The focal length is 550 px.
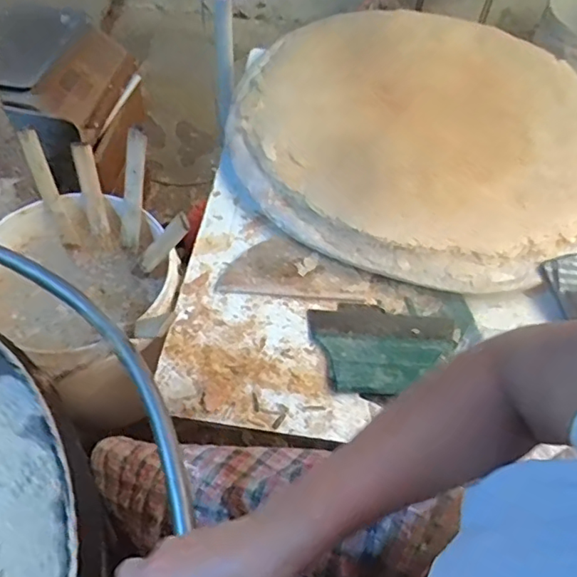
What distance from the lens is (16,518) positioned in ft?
1.469

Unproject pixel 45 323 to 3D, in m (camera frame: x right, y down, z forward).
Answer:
(-0.348, 0.050, 0.803)

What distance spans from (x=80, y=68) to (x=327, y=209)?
81.5cm

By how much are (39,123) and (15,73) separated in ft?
0.871

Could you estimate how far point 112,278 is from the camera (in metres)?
0.862

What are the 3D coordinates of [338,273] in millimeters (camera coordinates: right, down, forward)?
(74, -22, 822)

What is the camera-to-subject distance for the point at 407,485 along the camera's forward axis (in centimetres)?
37.3

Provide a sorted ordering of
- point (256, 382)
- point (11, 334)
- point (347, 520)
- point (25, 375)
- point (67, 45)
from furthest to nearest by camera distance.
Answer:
point (67, 45) → point (11, 334) → point (256, 382) → point (25, 375) → point (347, 520)

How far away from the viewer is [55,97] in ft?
3.939

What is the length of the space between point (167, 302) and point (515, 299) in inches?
19.53

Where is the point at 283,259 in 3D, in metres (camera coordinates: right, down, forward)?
(-0.007, -0.043, 0.828)

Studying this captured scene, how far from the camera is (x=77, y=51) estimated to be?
128.2 cm

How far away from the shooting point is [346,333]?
2.519 feet

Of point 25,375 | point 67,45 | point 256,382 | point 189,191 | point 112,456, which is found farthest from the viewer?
point 189,191

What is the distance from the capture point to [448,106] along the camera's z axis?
1.010 meters

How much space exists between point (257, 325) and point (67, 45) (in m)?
0.923

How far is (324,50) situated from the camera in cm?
101.4

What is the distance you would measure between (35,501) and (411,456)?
30.4 centimetres

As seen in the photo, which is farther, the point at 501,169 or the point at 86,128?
the point at 86,128

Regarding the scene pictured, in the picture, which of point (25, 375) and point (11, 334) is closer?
point (25, 375)

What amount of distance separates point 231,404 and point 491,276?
0.407 m

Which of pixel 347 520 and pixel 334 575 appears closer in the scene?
pixel 347 520

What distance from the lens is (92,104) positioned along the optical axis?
1.300 metres
